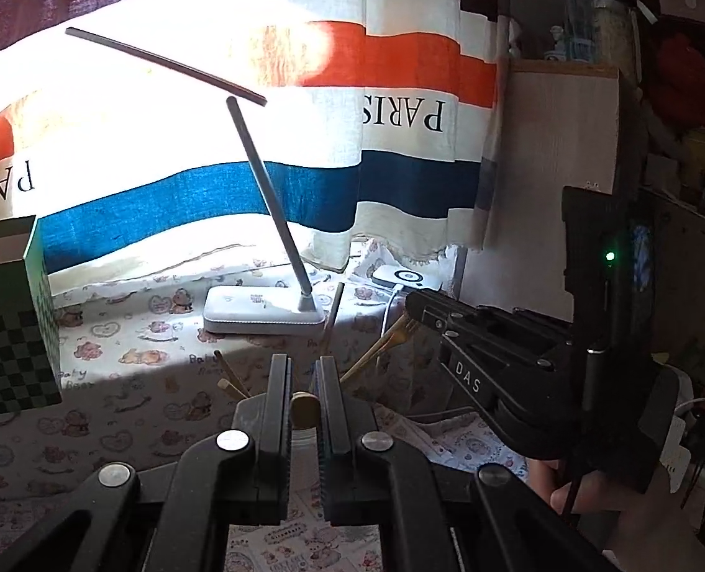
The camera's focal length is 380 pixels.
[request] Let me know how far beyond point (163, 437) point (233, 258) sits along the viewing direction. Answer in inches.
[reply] Estimated 4.5 inches.
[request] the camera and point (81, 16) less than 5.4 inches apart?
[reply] No.
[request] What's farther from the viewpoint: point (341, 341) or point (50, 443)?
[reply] The farther one is point (341, 341).
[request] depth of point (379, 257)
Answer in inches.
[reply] Point (379, 257) sits about 23.7 inches away.
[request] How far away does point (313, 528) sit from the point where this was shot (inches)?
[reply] That's 12.9 inches.
